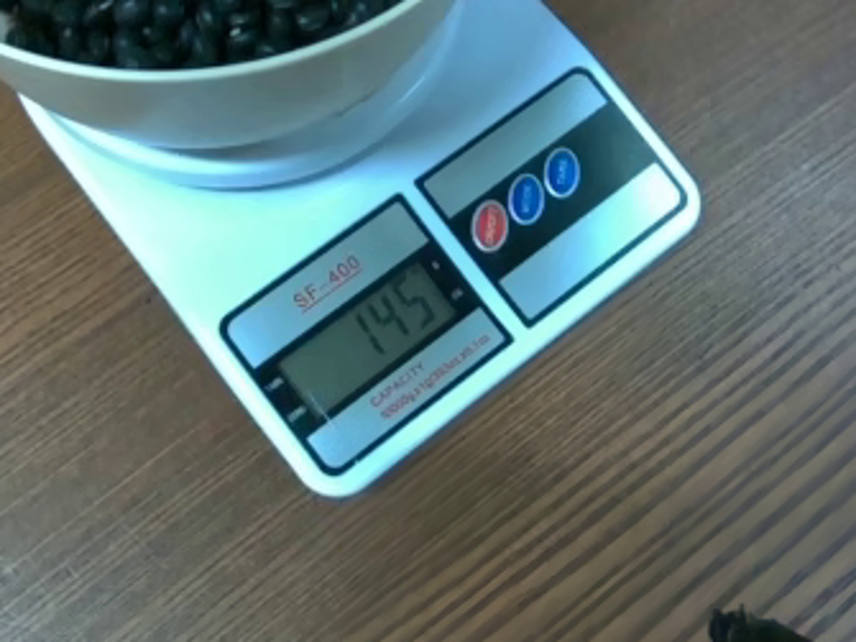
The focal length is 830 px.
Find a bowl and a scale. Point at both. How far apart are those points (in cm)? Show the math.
Bowl: pixel (221, 106), depth ≈ 18.1 cm
Scale: pixel (379, 254), depth ≈ 24.4 cm
Gap in the image plane ≈ 4.4 cm
Depth gap = 24.4 - 18.1 = 6.3 cm
Distance = √(gap in the image plane² + depth gap²) = √(4.4² + 6.3²) = 7.7 cm
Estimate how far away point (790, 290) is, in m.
0.268
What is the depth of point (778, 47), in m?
0.289
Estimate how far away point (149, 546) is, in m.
0.244
